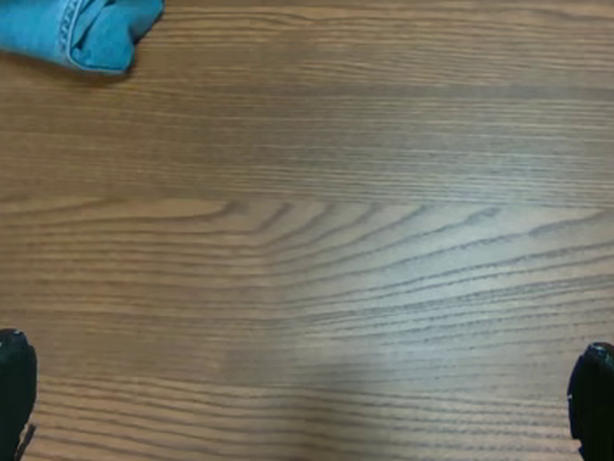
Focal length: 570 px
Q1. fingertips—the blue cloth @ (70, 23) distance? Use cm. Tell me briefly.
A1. About 38.2 cm.

